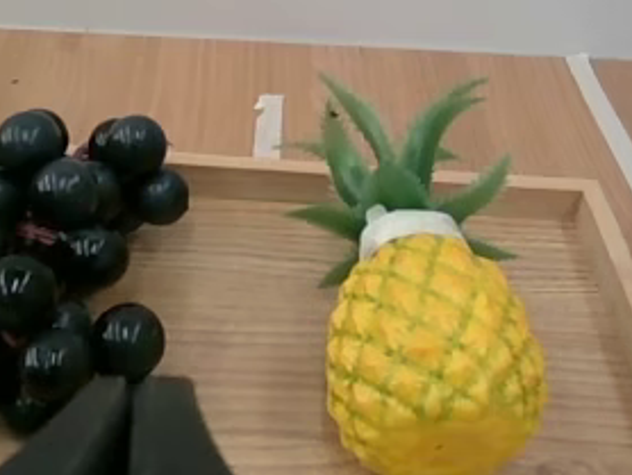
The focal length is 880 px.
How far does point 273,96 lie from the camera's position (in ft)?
1.429

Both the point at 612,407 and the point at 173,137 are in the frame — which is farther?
the point at 173,137

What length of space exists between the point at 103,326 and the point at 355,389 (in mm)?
71

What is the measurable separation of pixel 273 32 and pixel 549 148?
0.533ft

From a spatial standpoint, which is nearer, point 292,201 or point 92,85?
point 292,201

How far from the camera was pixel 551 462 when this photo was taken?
26.5 centimetres

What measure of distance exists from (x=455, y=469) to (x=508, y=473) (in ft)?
0.122

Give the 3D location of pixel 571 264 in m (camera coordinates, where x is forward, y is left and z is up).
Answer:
(0.335, -0.093, -0.009)

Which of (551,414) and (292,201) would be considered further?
(292,201)

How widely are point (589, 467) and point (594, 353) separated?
48mm

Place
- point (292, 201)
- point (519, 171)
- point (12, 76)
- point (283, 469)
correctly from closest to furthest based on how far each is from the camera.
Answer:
point (283, 469) < point (292, 201) < point (519, 171) < point (12, 76)

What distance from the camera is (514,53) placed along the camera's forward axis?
488 millimetres

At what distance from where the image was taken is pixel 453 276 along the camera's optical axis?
235mm

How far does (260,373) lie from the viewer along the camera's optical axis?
0.281m

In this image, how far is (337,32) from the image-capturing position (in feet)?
1.575

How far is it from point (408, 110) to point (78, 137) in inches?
6.27

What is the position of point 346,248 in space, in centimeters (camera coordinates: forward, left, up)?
(33.3, -1.1, -0.4)

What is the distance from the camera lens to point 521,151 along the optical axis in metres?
0.412

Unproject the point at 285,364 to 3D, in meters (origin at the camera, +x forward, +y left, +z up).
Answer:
(0.286, 0.010, -0.040)

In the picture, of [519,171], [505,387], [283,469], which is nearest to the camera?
[505,387]

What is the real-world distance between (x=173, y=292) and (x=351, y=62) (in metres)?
0.209

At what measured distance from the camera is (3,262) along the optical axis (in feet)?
0.778

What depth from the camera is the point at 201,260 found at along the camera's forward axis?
32.1 centimetres
